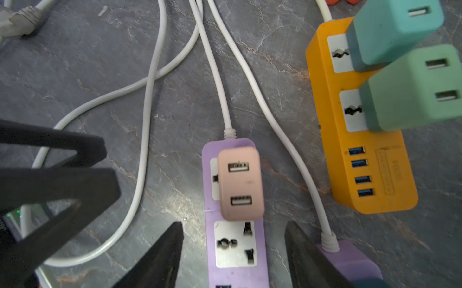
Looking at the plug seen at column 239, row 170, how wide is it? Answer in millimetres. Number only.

25

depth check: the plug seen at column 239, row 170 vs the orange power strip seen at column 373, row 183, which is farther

orange power strip

